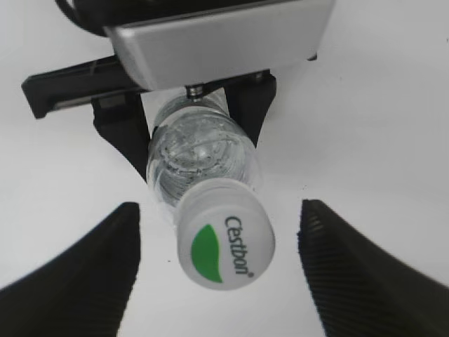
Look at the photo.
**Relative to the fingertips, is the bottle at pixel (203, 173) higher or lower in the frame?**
higher

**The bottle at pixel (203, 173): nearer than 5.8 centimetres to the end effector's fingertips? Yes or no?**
yes

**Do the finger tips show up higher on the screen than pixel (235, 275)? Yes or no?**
yes

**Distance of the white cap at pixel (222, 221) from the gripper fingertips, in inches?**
0.7

